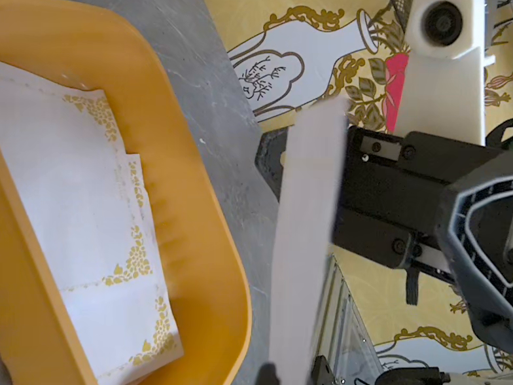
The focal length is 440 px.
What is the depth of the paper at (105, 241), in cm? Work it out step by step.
Real size ≈ 19.7 cm
Edge pixels: (39, 76), (156, 368)
Size in pixels = sqrt((156 - 39)^2 + (368 - 76)^2) = 315 px
Depth = focal length * real size / size in pixels = 440 * 19.7 / 315 = 27.5 cm
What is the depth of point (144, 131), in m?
0.350
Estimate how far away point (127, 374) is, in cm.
27.1
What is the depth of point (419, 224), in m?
0.213
